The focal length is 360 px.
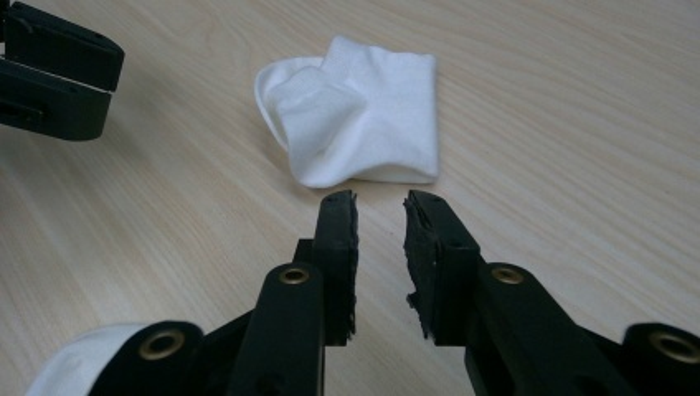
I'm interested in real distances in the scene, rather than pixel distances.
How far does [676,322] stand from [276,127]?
192 millimetres

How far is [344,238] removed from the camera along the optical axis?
79mm

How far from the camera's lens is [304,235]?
167mm

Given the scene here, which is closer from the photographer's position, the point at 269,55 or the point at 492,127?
the point at 492,127

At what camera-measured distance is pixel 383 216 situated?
0.170m

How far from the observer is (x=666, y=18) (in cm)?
23.4

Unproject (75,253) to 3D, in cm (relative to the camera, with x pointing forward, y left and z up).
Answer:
(16.6, 12.8, -2.6)

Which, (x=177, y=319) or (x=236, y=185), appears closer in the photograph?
(x=177, y=319)

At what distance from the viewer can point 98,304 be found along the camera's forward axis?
0.154 m

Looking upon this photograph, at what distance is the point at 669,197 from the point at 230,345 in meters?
0.209

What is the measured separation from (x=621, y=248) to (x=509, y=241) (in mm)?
50

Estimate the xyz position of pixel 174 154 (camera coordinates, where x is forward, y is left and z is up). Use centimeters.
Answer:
(19.1, 9.3, 2.3)

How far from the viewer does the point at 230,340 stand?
65 mm

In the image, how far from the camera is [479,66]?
0.216m

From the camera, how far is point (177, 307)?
15.3 cm

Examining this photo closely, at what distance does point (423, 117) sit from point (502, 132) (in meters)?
0.048

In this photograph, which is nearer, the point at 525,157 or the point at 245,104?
the point at 525,157
